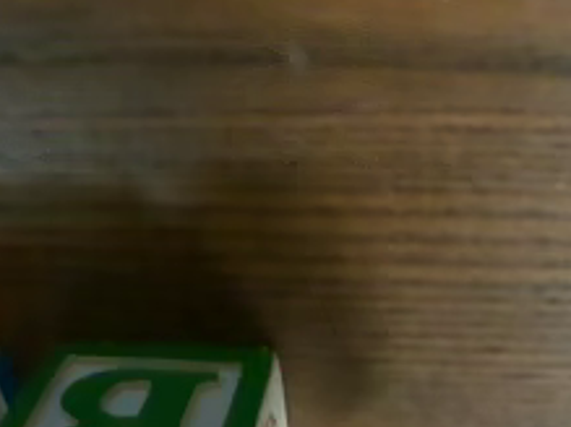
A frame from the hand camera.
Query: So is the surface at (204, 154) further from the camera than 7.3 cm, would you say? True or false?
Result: True
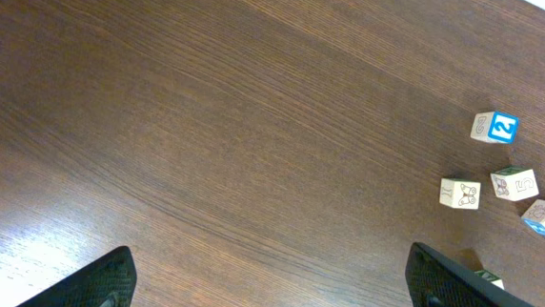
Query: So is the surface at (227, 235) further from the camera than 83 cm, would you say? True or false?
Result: False
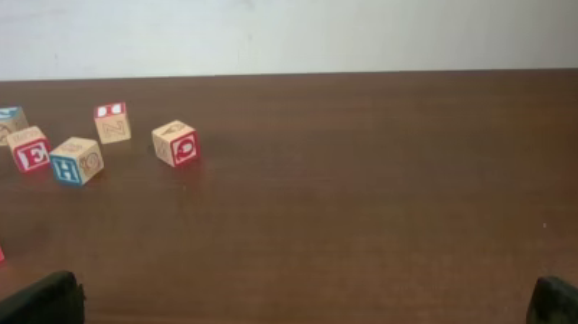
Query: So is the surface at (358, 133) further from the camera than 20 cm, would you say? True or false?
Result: True
